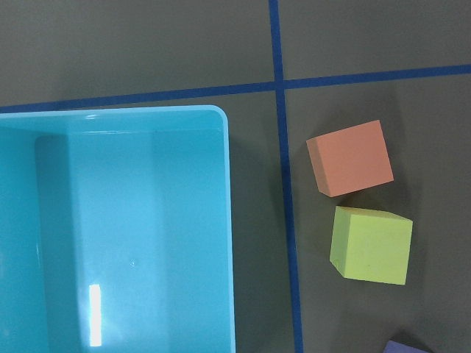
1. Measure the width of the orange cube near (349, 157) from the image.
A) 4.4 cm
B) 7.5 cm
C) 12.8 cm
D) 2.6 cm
B)
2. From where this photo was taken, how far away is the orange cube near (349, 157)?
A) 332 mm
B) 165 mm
A)
